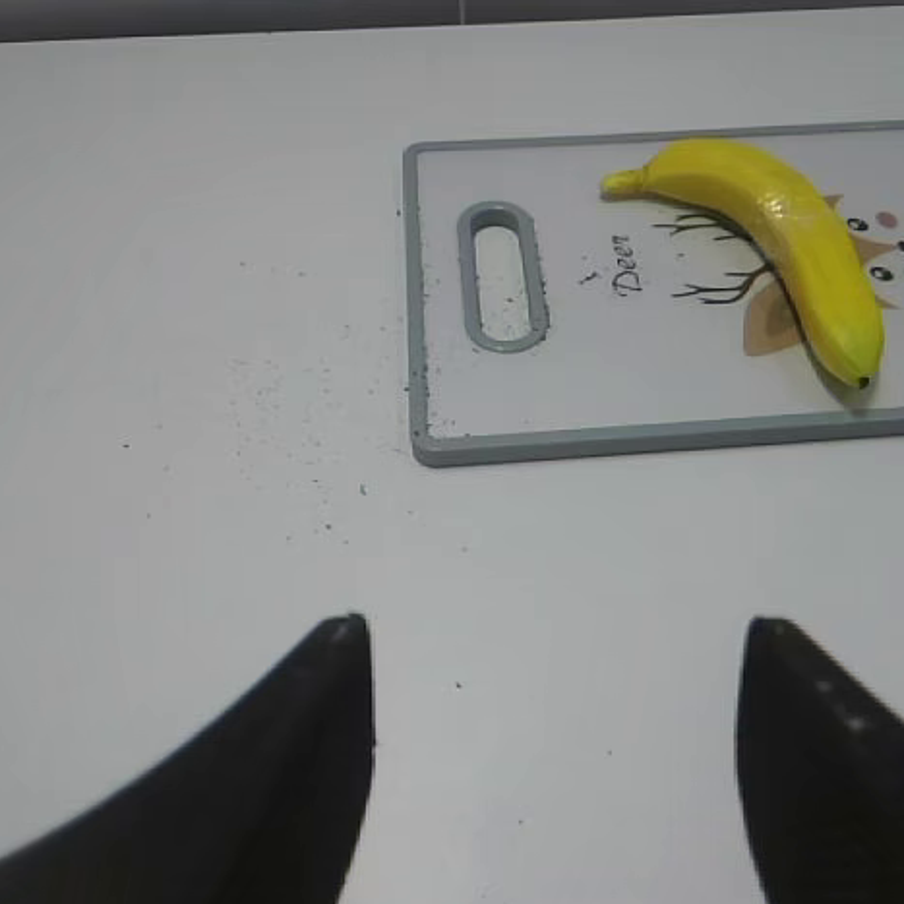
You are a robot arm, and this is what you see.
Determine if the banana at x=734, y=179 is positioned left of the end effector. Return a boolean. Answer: false
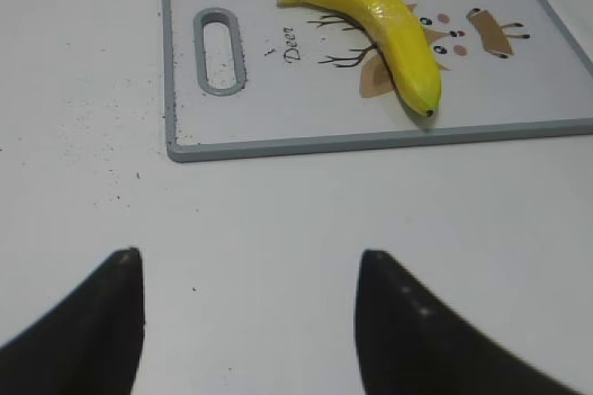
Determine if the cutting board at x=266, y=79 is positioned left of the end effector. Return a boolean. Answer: false
